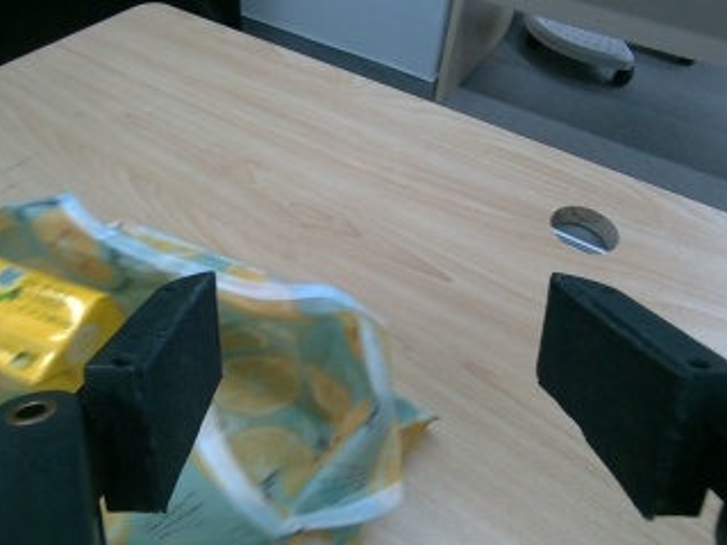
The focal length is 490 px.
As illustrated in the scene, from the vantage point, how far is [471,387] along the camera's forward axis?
0.286 m

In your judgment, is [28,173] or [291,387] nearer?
[291,387]

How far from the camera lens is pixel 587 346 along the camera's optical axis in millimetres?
86

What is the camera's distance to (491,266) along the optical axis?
13.62 inches

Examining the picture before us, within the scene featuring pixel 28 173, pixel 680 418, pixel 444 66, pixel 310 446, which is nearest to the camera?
pixel 680 418

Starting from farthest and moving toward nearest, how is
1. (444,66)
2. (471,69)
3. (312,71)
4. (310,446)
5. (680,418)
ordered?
(471,69) → (444,66) → (312,71) → (310,446) → (680,418)

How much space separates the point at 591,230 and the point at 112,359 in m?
0.375

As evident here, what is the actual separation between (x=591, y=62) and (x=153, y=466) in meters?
1.805

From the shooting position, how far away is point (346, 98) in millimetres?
466

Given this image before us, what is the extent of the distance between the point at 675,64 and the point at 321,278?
1.892 meters

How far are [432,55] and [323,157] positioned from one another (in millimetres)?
1141

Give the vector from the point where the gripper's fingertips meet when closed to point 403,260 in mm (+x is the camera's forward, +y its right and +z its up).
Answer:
(231, 24, 17)

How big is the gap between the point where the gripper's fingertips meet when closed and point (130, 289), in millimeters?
159

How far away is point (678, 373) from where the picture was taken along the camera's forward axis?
0.068 meters

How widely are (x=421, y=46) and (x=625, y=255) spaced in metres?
1.210

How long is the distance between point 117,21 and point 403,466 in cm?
56.4

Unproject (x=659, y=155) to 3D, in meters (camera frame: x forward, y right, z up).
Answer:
(1.386, 0.808, 0.320)

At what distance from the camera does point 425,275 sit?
33.6 centimetres

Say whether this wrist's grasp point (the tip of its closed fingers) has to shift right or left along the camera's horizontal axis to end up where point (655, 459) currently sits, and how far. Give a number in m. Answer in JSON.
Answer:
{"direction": "right", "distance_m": 0.039}

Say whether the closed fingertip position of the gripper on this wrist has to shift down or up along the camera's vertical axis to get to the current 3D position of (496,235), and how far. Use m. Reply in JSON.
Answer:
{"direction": "up", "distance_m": 0.036}

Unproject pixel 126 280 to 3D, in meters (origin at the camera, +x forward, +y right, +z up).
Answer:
(0.224, -0.111, -0.004)

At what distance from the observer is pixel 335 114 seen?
447 mm

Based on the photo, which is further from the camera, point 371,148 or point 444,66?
point 444,66

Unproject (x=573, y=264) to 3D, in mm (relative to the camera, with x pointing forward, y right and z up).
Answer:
(352, 146, 6)

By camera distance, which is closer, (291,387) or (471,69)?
(291,387)

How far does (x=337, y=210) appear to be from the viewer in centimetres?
37.0

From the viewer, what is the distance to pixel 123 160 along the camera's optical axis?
1.280 feet
